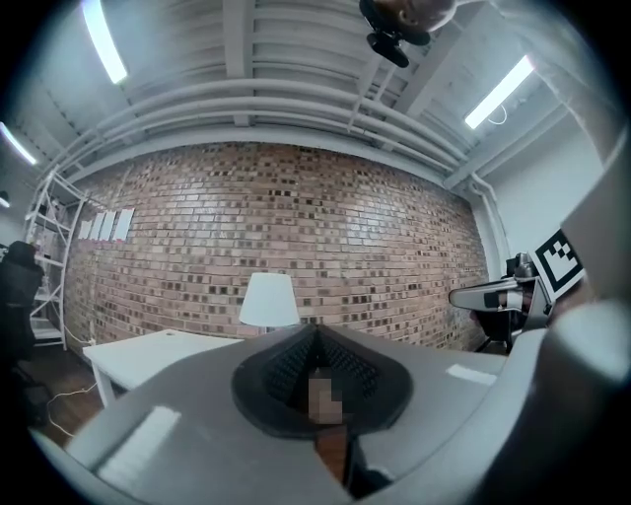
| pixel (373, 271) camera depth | 107.5 centimeters |
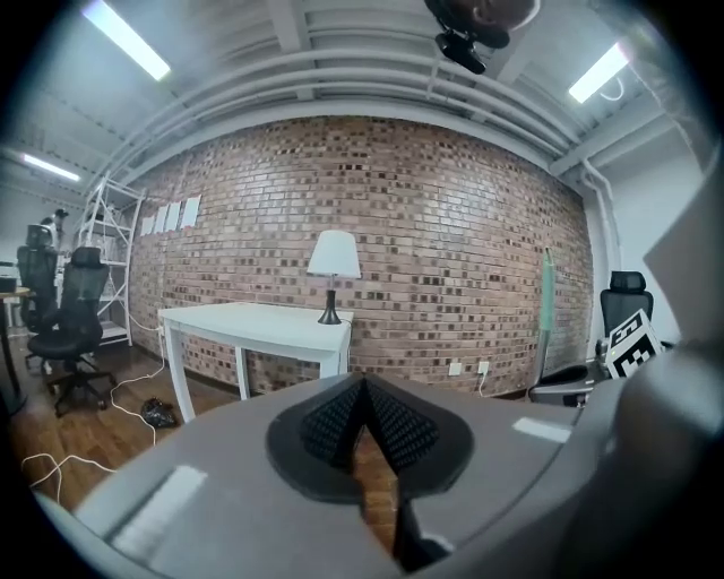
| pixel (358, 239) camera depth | 107.8 centimeters |
